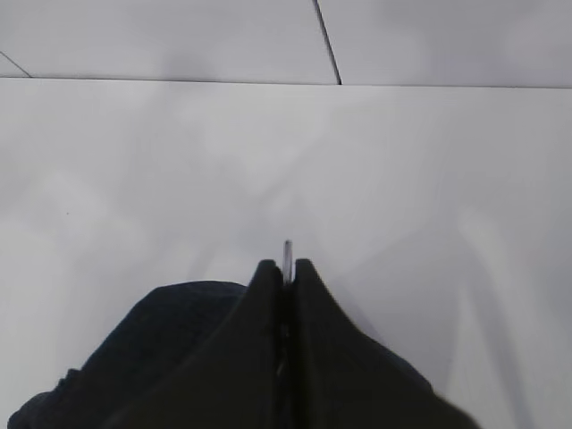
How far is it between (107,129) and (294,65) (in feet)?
0.734

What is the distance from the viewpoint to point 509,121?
1.074 ft

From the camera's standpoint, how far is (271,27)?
1.126 ft

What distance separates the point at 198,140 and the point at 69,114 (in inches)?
7.44

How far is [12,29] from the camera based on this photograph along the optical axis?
45.3 cm

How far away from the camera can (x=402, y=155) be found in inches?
13.55

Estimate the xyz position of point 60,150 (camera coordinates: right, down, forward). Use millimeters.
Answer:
(-250, -52, 486)

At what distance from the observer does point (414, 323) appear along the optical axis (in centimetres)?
29.0

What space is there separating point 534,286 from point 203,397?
27.1 centimetres

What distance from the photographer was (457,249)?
0.986ft

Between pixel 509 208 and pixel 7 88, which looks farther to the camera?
pixel 7 88

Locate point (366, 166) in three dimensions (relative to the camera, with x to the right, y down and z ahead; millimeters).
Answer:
(63, -25, 351)

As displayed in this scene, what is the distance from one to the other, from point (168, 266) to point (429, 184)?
0.223 metres

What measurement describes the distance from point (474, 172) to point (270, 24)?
18.9cm

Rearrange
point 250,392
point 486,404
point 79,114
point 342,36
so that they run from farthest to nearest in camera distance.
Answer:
point 79,114 > point 342,36 > point 486,404 > point 250,392

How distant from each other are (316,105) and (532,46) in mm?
169

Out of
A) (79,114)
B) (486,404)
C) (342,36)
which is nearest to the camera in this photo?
(486,404)

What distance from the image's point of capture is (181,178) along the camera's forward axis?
1.351 ft

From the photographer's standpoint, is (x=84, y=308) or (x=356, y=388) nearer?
(x=356, y=388)

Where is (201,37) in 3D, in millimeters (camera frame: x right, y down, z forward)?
(-75, -139, 382)

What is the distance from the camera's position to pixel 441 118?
347mm

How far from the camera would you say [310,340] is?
81mm
